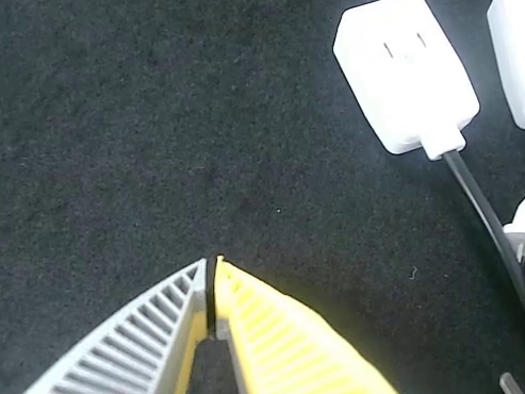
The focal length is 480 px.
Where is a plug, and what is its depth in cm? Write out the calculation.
Pixel: (399, 62)
Endpoints: (370, 3), (445, 153)
Apparent size = sqrt((445 - 370)^2 + (153 - 3)^2) = 168 px
Real size: about 5.5 cm
Depth = focal length * real size / apparent size = 480 * 5.5 / 168 = 15.7 cm
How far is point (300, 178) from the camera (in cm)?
16.5
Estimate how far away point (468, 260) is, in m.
0.157
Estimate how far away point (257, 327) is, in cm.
10.3
